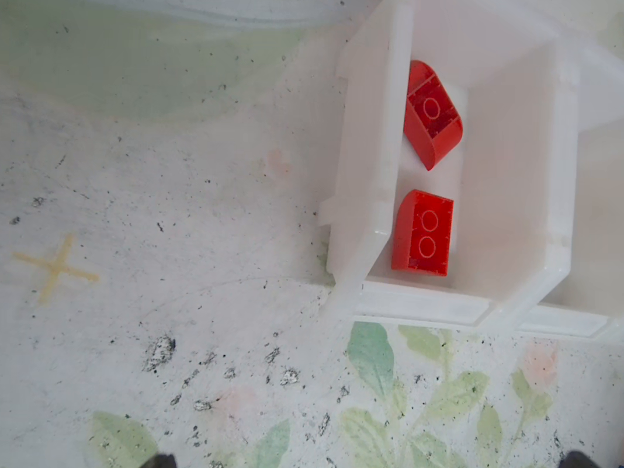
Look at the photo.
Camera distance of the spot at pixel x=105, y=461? 200 mm.
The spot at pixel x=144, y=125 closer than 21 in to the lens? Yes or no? Yes.
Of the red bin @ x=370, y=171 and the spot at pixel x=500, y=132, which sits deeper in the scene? The spot at pixel x=500, y=132.
